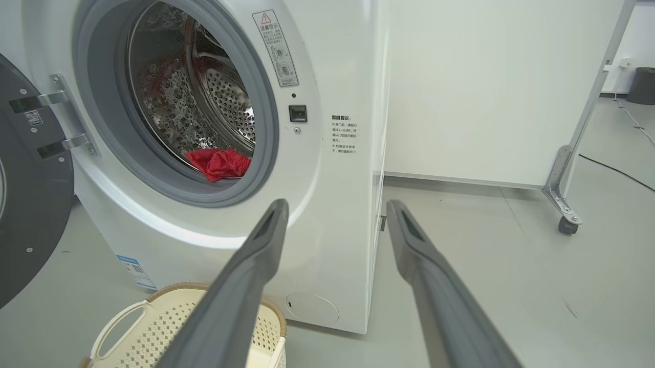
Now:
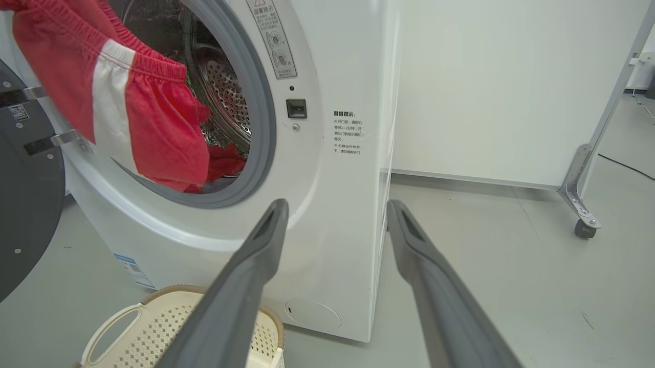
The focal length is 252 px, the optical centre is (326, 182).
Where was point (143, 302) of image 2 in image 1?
[148, 300]
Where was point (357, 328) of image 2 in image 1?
[355, 321]
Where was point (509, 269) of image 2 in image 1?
[497, 264]
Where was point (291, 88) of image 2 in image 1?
[293, 95]
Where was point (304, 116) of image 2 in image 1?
[304, 120]
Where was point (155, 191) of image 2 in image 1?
[161, 192]
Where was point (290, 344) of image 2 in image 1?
[291, 337]
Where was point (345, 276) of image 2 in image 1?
[343, 269]
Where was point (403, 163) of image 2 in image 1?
[395, 166]
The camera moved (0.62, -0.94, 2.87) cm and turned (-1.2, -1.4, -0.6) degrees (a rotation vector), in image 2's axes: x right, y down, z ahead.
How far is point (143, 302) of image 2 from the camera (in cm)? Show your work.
Match in image 1: (148, 300)
Lens distortion: small
Corrected for the turn = (148, 300) rotated by (1.2, 1.4, 0.6) degrees = (158, 290)
Disparity in x = 158 - 143 = 15 px
Pixels from centre = 158 - 326 = -168 px
Depth = (focal length * move right - pixels from centre * move ahead) / disparity = (252 * 0.62 - (-168) * 2.87) / 15 = (156.24 - (-482.16)) / 15 = 638.4 / 15 = 42.6 cm
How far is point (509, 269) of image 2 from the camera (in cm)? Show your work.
Match in image 1: (497, 264)
Lens distortion: small
Corrected for the turn = (497, 264) rotated by (1.2, 1.4, 0.6) degrees = (504, 261)
Disparity in y = 261 - 269 = -8 px, too small to triangulate
Depth ≈ 61.7 cm
